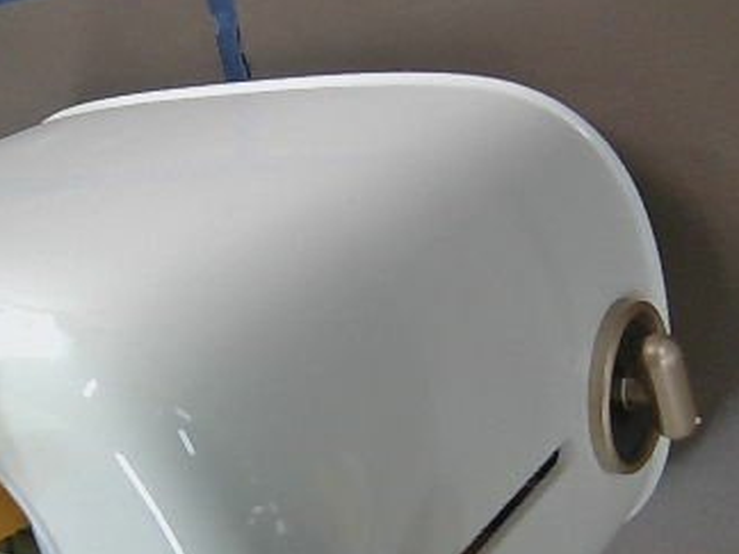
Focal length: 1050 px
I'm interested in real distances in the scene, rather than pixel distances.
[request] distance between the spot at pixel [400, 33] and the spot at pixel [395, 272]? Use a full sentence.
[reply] From the spot at pixel [400, 33] to the spot at pixel [395, 272] it is 11.5 centimetres.
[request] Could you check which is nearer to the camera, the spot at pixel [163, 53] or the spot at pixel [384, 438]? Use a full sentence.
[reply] Between the spot at pixel [163, 53] and the spot at pixel [384, 438], the one closer to the camera is the spot at pixel [384, 438].
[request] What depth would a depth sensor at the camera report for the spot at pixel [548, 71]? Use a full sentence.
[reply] The picture puts the spot at pixel [548, 71] at a depth of 26.9 centimetres.
